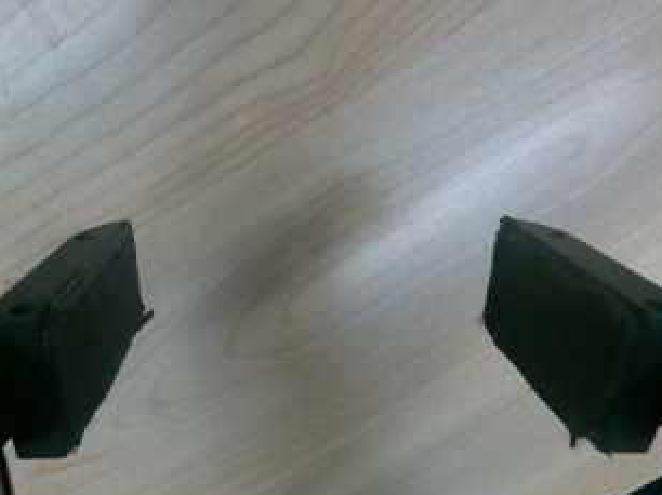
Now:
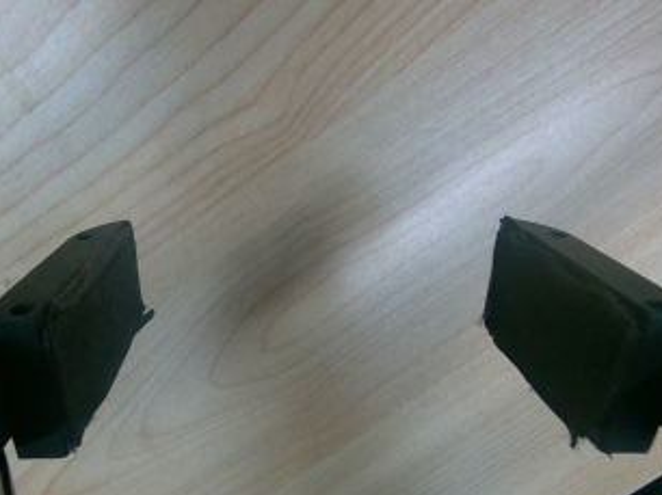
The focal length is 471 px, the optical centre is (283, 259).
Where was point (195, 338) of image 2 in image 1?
[215, 303]
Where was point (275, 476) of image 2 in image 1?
[287, 453]
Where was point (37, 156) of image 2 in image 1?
[60, 97]
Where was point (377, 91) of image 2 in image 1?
[425, 54]
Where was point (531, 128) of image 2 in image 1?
[578, 104]
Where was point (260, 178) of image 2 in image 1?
[296, 137]
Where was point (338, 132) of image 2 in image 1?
[381, 94]
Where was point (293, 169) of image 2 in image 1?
[331, 130]
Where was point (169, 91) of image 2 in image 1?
[207, 37]
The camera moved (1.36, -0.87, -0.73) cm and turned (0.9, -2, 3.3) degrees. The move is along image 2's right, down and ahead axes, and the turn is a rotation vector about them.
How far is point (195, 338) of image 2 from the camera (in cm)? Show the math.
Same point in image 1: (215, 303)
Lens distortion: small
Corrected for the turn = (215, 303) rotated by (-0.9, 2, -3.3) degrees = (234, 314)
Disparity in x = 234 - 195 = 39 px
Pixels from centre = 234 - 283 = -49 px
Depth = (focal length * move right - pixels from centre * move ahead) / disparity = (471 * 1.36 - (-49) * (-0.73)) / 39 = (640.56 - 35.77) / 39 = 604.79 / 39 = 15.5 cm
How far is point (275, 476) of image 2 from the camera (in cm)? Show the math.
Same point in image 1: (287, 453)
Lens distortion: small
Corrected for the turn = (287, 453) rotated by (-0.9, 2, -3.3) degrees = (315, 461)
Disparity in x = 315 - 275 = 40 px
Pixels from centre = 315 - 283 = 32 px
Depth = (focal length * move right - pixels from centre * move ahead) / disparity = (471 * 1.36 - 32 * (-0.73)) / 40 = (640.56 - (-23.36)) / 40 = 663.92 / 40 = 16.6 cm
